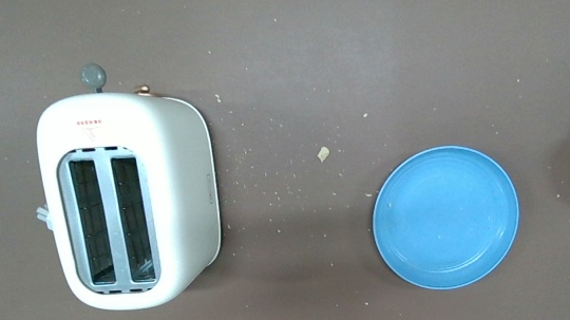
Width of the blue plate please.
A: 19.9 cm B: 30.3 cm C: 13.1 cm
Answer: A: 19.9 cm
